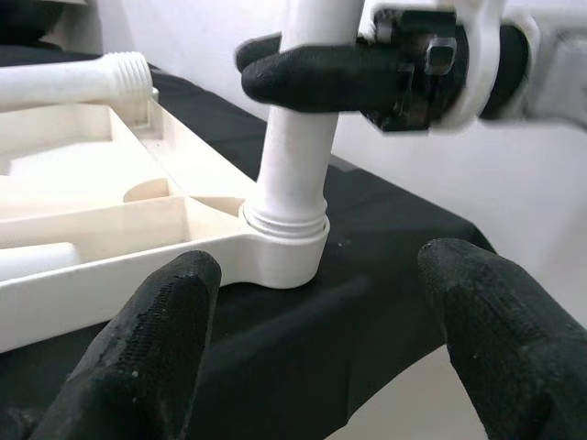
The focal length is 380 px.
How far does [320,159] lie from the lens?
0.701 feet

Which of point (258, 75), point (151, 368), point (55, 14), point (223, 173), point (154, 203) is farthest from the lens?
point (55, 14)

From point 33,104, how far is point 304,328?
337 millimetres

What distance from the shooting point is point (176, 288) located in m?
0.077

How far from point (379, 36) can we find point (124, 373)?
0.177 m

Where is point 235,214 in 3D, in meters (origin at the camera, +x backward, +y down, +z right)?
(-0.252, -0.004, -0.041)

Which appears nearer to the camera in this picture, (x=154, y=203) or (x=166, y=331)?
(x=166, y=331)

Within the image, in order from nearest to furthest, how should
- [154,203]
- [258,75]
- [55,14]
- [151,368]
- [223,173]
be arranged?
[151,368] → [258,75] → [154,203] → [223,173] → [55,14]

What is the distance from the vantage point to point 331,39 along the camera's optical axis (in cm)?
17.2

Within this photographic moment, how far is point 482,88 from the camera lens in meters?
0.174

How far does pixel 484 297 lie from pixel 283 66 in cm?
12.6

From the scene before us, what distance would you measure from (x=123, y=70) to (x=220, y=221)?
26.0 cm

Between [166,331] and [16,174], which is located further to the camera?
[16,174]

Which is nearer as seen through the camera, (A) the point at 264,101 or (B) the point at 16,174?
(A) the point at 264,101

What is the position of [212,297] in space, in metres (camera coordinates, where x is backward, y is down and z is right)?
(-0.093, 0.019, -0.021)

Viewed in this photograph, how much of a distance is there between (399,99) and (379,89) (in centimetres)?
1.3

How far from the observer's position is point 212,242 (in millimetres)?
209

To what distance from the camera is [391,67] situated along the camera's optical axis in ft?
0.548

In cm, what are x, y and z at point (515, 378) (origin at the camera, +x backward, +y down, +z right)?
(-6.3, 2.7, 3.7)

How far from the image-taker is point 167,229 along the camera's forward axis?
23.8cm

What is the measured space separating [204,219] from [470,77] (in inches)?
6.61

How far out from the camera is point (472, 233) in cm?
38.2

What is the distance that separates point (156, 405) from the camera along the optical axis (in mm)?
61
